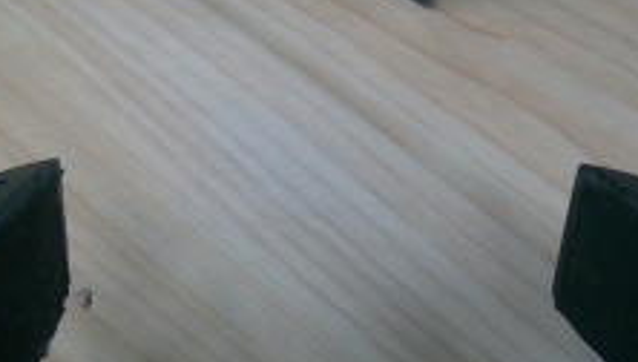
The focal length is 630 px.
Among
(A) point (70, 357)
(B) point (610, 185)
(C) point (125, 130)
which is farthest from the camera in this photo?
(C) point (125, 130)

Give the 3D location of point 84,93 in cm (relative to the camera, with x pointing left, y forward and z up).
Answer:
(5.8, 14.8, 2.2)

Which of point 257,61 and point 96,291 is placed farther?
point 257,61

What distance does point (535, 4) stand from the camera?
0.17 meters

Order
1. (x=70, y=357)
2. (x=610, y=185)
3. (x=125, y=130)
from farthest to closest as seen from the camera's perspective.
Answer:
(x=125, y=130) → (x=70, y=357) → (x=610, y=185)

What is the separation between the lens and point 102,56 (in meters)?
0.15

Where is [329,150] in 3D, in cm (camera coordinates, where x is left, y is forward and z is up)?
(-0.2, 14.4, 0.7)

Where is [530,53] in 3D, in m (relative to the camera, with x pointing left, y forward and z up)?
(-0.052, 0.162, 0.032)

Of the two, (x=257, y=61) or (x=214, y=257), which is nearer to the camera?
(x=214, y=257)

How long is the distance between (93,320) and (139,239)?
19mm

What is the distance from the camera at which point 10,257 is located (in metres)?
0.07

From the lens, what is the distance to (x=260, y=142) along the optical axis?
0.14m

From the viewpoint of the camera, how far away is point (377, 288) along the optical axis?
12.9 centimetres

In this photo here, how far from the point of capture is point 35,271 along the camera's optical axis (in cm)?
7.8

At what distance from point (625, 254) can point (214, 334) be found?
0.07 metres

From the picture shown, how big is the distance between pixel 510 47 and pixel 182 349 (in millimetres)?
108

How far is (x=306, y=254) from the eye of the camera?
5.16 inches

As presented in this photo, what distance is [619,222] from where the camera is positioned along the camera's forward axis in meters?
0.09

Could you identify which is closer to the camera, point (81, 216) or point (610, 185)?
point (610, 185)

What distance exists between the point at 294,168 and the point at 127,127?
41 mm

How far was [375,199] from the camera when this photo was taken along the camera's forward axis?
13.8 centimetres

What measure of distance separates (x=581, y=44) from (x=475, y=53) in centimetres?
2.7
